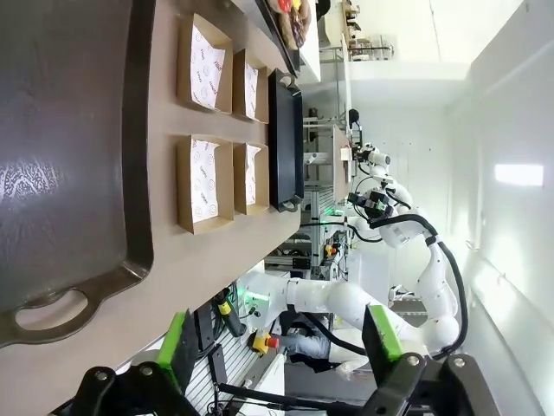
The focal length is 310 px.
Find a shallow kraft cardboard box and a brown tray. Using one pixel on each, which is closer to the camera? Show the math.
Shallow kraft cardboard box: pixel (223, 151), depth ≈ 54.4 cm
Brown tray: pixel (75, 231), depth ≈ 26.5 cm
Comparison: 26.5 < 54.4
Answer: brown tray
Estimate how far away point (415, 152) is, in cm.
434.8
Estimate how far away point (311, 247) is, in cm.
258.2
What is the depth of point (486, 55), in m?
2.713
